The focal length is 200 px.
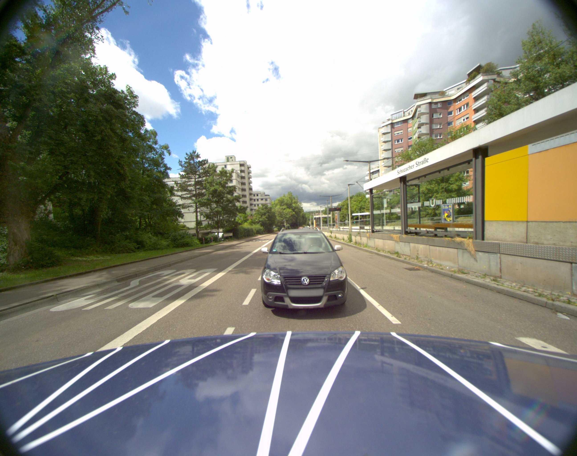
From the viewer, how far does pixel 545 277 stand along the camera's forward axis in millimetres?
3885

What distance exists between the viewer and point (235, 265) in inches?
367

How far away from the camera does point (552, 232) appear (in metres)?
3.80

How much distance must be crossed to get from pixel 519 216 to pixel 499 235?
1.99ft

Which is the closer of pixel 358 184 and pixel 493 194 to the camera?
pixel 493 194

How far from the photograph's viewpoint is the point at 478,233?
533 centimetres

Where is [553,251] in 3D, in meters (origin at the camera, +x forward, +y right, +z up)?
(3.79, 4.93, -0.39)

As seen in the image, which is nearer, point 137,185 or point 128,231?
point 137,185

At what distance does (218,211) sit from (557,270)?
24.1 metres

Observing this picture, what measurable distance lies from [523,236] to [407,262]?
384cm

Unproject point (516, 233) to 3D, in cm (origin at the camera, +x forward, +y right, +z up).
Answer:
(440, 492, -6)

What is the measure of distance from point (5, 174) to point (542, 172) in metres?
15.7

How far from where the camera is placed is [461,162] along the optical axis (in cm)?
610

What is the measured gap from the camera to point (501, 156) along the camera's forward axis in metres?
5.66

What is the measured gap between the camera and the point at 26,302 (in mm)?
4750

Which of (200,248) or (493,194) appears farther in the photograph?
(200,248)

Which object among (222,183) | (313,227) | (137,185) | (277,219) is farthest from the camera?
(277,219)

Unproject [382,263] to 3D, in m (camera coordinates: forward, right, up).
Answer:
(8.48, 3.88, -1.41)

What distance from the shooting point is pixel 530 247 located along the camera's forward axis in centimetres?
416

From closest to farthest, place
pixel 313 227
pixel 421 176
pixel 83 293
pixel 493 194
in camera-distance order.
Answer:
1. pixel 493 194
2. pixel 83 293
3. pixel 421 176
4. pixel 313 227

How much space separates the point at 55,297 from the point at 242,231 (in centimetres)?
2508

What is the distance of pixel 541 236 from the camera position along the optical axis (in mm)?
3934

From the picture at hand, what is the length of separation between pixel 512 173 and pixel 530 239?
1.44 m
